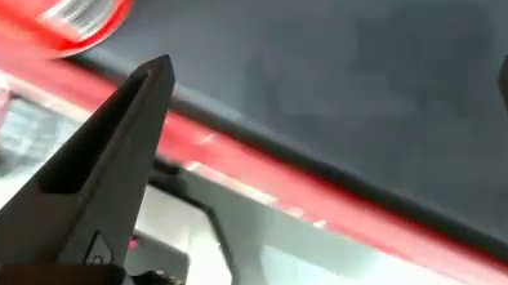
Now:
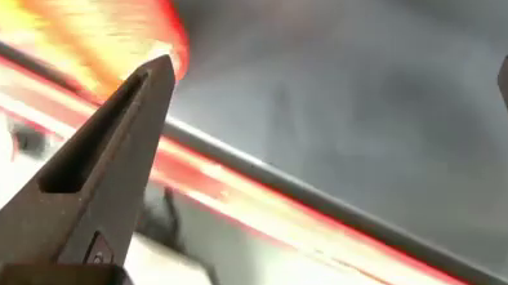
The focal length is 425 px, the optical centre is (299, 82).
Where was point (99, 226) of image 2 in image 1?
on the gripper
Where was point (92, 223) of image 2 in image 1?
on the gripper
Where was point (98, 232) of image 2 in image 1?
on the gripper
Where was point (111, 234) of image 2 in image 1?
on the gripper
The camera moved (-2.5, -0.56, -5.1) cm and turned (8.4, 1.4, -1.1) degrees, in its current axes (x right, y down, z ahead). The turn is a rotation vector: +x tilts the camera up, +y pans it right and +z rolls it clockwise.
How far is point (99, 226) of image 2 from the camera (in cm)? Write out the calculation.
Same point in image 1: it moves with the camera, so can't triangulate
Estimated depth ≈ 8.0 cm
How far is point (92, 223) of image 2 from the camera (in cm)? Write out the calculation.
Same point in image 1: it moves with the camera, so can't triangulate
Estimated depth ≈ 7.6 cm
